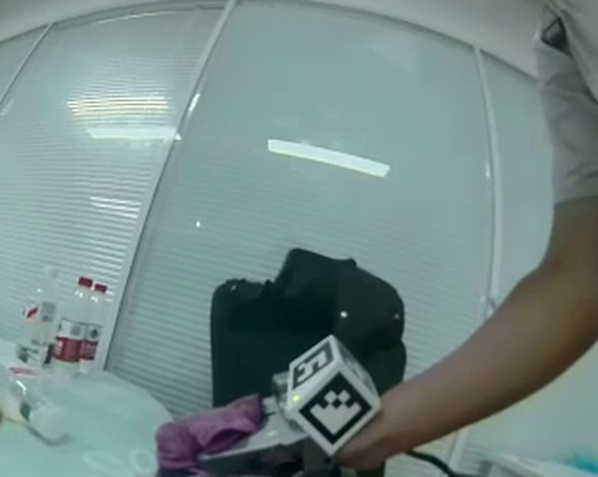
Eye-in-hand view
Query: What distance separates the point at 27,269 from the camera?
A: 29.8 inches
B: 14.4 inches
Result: A
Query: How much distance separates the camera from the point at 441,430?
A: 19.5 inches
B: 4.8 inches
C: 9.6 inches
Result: C
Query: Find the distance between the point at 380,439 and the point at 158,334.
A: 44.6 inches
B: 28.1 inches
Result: B
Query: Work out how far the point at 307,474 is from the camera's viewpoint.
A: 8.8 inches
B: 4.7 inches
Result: A
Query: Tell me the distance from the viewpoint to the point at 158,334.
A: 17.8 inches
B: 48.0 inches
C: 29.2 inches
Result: C
